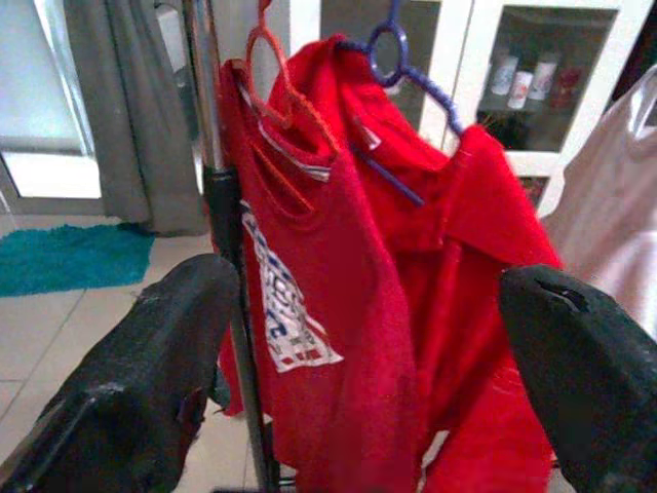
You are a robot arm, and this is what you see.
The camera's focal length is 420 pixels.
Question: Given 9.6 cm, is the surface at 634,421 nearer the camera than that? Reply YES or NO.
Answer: YES

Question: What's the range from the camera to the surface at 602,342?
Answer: ~6.7 cm

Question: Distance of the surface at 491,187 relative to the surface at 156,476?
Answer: ~24.2 cm

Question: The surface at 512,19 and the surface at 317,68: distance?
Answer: ~75.1 cm

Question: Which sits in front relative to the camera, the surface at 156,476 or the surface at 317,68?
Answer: The surface at 156,476

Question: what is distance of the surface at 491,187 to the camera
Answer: ~25.8 cm

